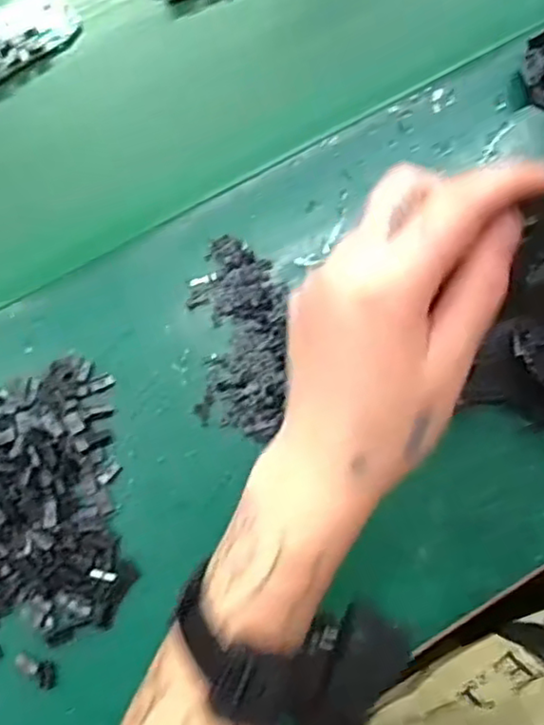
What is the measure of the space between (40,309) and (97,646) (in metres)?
0.203

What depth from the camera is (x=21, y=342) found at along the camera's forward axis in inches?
15.63

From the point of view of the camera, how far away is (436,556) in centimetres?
37.8

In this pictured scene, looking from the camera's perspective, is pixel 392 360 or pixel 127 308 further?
pixel 127 308

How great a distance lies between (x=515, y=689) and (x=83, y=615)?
0.236 meters

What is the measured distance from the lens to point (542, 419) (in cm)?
39.7

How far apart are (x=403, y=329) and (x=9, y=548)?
258 millimetres

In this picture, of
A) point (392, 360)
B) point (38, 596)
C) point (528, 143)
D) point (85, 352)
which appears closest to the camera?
point (392, 360)

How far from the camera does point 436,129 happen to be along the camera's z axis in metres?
0.439

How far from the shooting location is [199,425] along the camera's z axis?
1.275 feet

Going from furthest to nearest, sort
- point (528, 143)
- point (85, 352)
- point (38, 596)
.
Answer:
point (528, 143) > point (85, 352) > point (38, 596)

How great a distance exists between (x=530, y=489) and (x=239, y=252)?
0.230m

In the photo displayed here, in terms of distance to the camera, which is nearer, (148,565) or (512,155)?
(148,565)

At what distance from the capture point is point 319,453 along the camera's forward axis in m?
0.248

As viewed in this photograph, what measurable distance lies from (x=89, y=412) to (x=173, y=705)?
17.9cm

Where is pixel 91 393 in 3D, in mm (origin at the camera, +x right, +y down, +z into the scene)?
(-109, 19, 384)

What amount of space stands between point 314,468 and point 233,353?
160 millimetres

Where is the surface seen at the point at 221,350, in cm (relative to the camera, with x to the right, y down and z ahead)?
(-3.1, -0.8, 39.6)

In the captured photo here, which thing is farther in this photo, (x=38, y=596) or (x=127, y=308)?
(x=127, y=308)

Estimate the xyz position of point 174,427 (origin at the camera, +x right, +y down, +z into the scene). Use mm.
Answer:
(-59, 39, 388)

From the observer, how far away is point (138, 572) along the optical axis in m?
0.368

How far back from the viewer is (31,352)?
39.6 cm

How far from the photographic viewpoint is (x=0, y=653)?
1.167 feet
